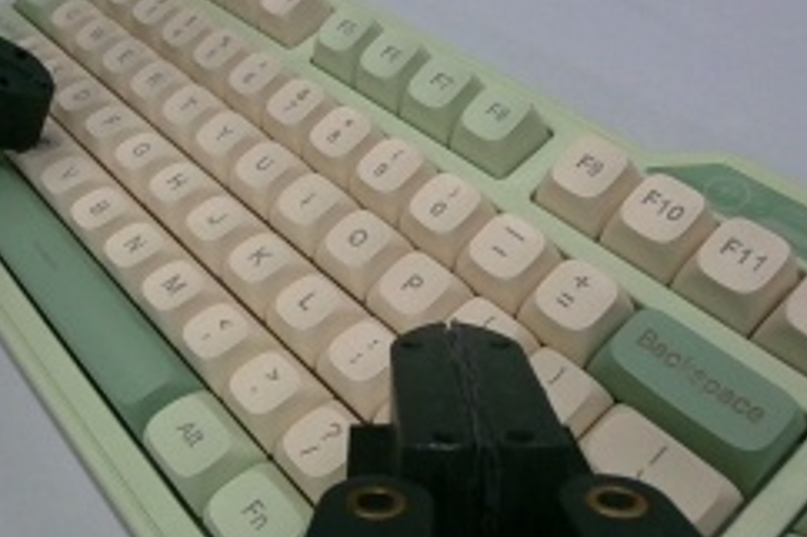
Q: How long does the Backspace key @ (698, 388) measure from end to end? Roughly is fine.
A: 4 centimeters.
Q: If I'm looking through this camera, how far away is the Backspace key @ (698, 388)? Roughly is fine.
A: 13 centimeters.
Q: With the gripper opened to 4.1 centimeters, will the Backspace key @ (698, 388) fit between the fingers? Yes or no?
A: Yes.
